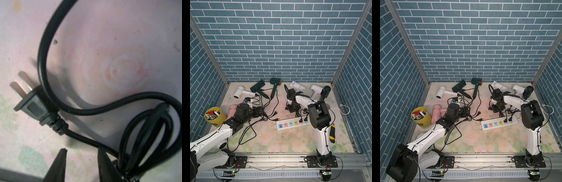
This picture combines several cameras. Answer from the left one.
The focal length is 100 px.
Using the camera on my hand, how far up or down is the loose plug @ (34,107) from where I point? 47 mm up.
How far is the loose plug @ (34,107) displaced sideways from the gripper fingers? 32 mm left.
